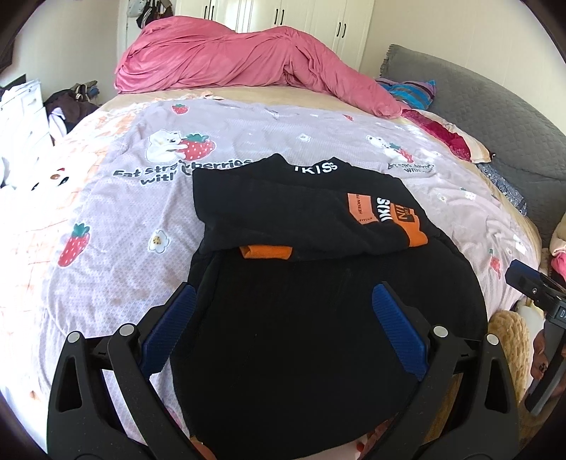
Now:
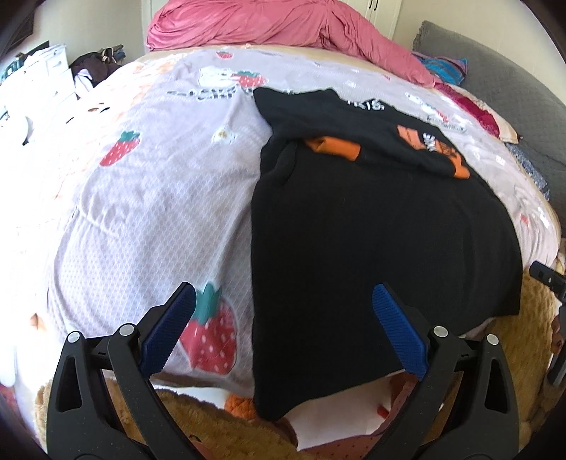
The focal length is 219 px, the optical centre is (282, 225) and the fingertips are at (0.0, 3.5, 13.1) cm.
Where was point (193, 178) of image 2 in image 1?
[129, 303]
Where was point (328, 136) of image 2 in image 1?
[253, 245]
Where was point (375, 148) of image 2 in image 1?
[309, 247]
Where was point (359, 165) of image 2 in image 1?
[292, 265]
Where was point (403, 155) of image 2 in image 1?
[344, 246]
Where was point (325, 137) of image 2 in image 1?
[250, 246]
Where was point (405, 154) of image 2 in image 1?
[346, 242]
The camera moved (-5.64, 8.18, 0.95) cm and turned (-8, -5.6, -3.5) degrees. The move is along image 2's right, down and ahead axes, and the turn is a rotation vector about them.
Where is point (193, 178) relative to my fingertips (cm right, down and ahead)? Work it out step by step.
Match in image 1: (129, 303)
Lens distortion: too large to triangulate
Depth by eye ≈ 17.3 cm
Right of the camera ≈ -7.7 cm
Down from the camera ≈ -4.0 cm
From the fingertips = (right, down, depth) - fingertips = (-7.7, -4.0, 17.3) - (0.0, 3.5, 13.1) = (-7.7, -7.5, 4.2) cm
Would the fingertips close on that exact spot? no
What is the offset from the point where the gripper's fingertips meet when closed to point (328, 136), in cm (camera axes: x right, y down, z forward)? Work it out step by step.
Match in image 1: (253, 245)
Lens distortion: too large to triangulate
Depth by eye ≈ 21.9 cm
Right of the camera ≈ 4.9 cm
Down from the camera ≈ -9.6 cm
From the fingertips = (right, down, depth) - fingertips = (4.9, -9.6, 21.9) - (0.0, 3.5, 13.1) = (4.9, -13.1, 8.8) cm
Would the fingertips close on that exact spot? no
